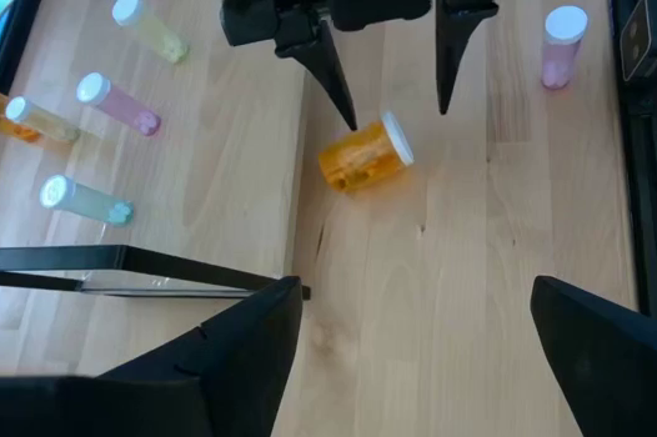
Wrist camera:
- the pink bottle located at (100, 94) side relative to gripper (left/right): Left
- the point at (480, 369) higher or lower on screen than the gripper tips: Lower
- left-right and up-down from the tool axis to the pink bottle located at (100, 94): 23.4cm left and 4.7cm up
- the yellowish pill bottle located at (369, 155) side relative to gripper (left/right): Left
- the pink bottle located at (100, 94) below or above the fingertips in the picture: Above
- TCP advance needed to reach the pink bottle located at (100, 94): 24.2cm
